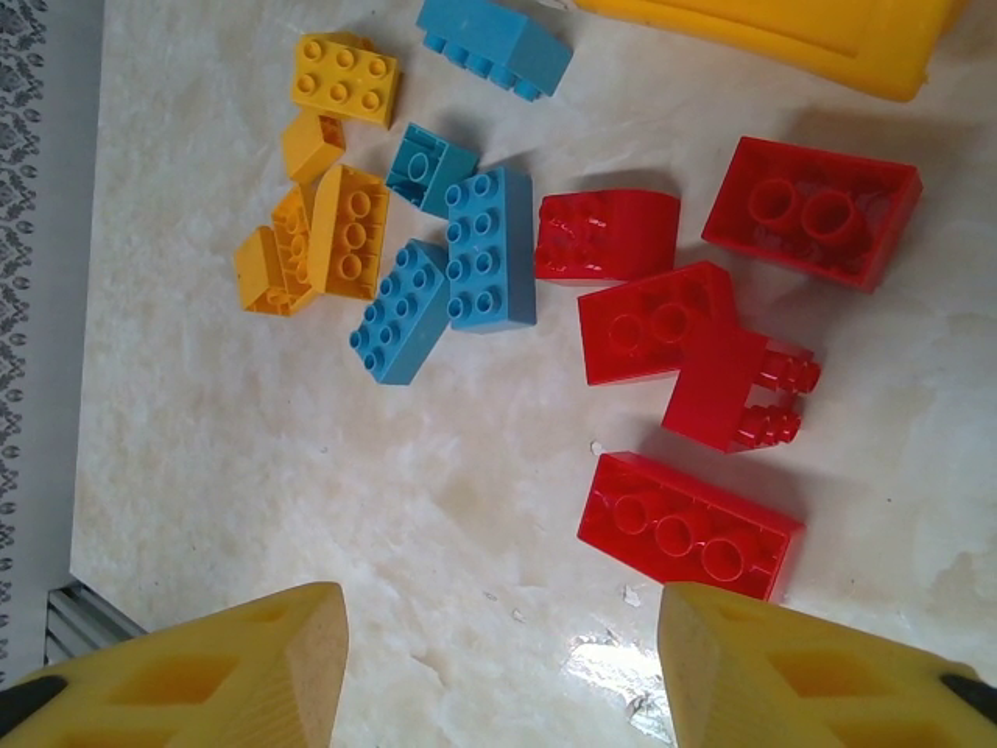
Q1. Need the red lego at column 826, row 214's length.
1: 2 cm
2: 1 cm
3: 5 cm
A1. 3

